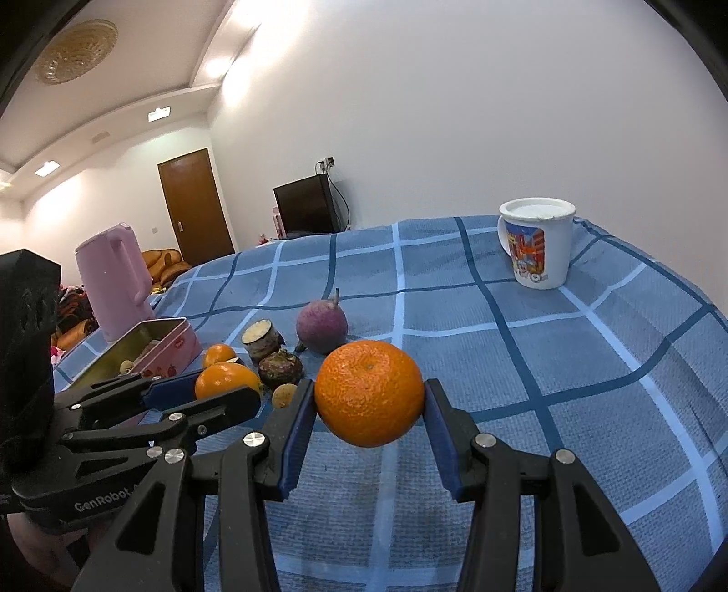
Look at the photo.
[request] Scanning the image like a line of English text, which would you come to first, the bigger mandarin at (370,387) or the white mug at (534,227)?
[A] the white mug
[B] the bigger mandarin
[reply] B
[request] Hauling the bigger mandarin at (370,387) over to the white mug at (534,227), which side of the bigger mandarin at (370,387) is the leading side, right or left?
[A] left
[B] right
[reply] B
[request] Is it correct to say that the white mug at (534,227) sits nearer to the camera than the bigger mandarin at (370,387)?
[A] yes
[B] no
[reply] B
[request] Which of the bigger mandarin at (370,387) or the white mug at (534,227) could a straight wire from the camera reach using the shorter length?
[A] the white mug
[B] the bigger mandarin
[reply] B
